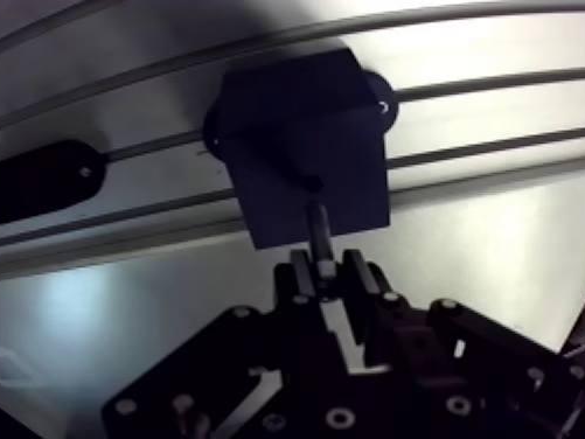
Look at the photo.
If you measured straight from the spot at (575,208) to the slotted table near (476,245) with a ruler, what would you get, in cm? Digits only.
9.4
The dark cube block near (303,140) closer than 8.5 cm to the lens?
no
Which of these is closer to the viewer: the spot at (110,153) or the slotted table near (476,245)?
spot at (110,153)
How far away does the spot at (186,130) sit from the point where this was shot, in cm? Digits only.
26.8
